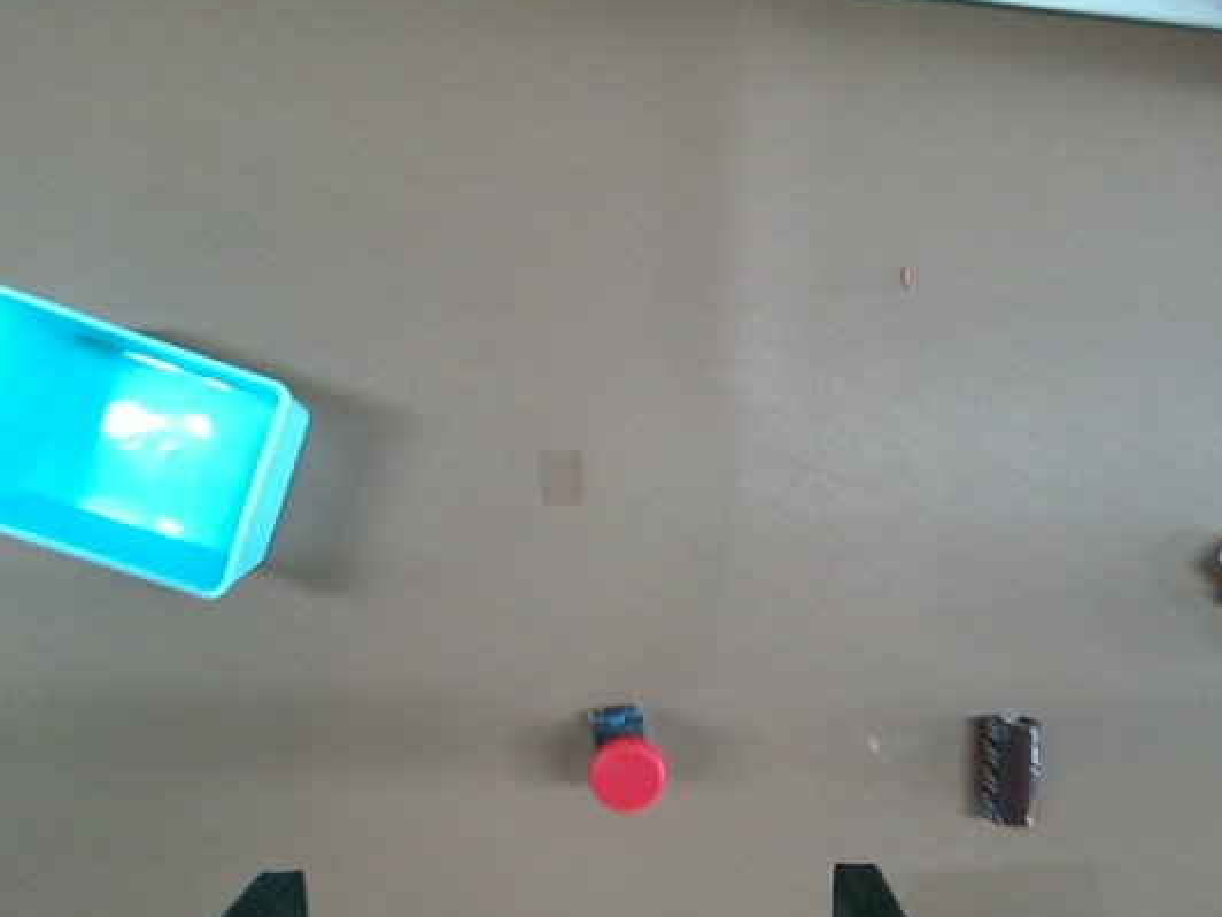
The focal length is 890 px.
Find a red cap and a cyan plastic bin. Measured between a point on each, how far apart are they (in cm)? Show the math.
Red cap: pixel (628, 771), depth ≈ 45.1 cm
Cyan plastic bin: pixel (90, 440), depth ≈ 48.0 cm
Gap across the image ≈ 33.9 cm
Depth gap = 48.0 − 45.1 = 2.9 cm
Distance = √(gap across the image² + depth gap²) = √(33.9² + 2.9²) = 34.0 cm
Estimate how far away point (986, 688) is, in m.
0.542
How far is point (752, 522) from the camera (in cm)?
52.1
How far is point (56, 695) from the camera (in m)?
0.491
